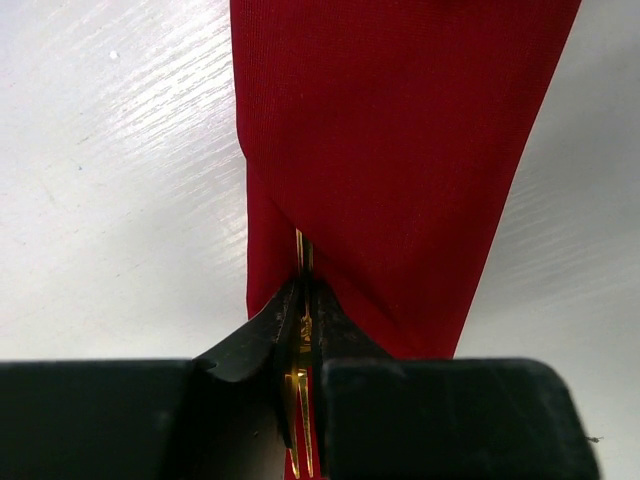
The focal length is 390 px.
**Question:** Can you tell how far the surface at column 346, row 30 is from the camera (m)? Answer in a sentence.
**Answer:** The z-distance from the camera to the surface at column 346, row 30 is 0.111 m.

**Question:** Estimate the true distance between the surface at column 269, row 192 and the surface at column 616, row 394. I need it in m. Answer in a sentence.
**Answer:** Measured in 3D, the distance from the surface at column 269, row 192 to the surface at column 616, row 394 is 0.189 m.

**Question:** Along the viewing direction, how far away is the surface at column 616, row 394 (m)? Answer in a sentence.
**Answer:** Seen from the camera, the surface at column 616, row 394 lies at a depth of 0.185 m.

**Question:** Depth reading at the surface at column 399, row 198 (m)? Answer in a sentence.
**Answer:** The surface at column 399, row 198 has a depth from the camera of 0.134 m.

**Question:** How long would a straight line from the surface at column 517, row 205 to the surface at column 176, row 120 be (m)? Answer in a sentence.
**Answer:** Measured point to point, the surface at column 517, row 205 and the surface at column 176, row 120 are 0.119 m apart.

